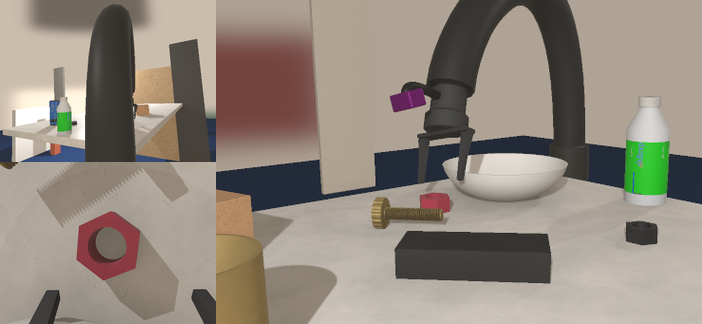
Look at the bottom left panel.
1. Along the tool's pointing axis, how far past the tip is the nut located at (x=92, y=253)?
The approach depth from the fingertips to the nut located at (x=92, y=253) is about 0.029 meters.
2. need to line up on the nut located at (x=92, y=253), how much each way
You point straight at the nut located at (x=92, y=253) after moving 0.020 meters left and 0.008 meters up.
